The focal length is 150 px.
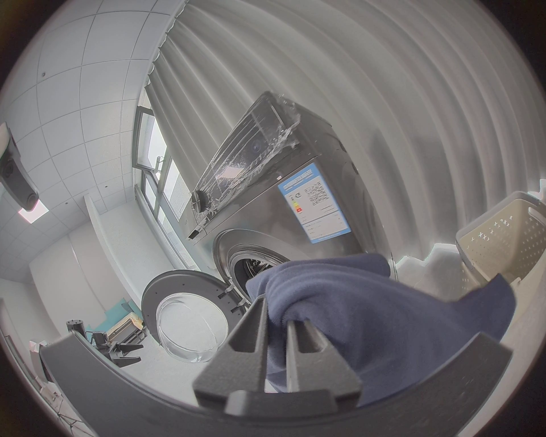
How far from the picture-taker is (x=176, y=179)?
6.602 ft

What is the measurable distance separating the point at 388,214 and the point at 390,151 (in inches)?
12.52

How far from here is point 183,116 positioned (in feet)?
3.208

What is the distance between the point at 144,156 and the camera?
217.2 centimetres

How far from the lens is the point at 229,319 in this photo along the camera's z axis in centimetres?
49.4

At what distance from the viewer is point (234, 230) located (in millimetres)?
350

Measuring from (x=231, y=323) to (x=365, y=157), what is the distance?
93.3 cm

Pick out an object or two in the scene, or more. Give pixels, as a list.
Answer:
- garment (369,319)

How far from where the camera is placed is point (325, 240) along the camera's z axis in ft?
0.729

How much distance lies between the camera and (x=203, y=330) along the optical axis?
444 mm

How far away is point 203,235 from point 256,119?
1.269ft

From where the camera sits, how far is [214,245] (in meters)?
0.442

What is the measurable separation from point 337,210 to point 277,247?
0.497 feet

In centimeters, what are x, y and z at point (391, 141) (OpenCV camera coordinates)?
(49.0, -31.8, 46.9)

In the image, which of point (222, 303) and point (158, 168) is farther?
point (158, 168)

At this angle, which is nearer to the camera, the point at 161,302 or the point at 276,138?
the point at 276,138

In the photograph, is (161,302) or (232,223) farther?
(161,302)

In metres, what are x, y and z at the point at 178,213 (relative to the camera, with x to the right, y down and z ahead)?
(-1.765, -0.089, 2.459)
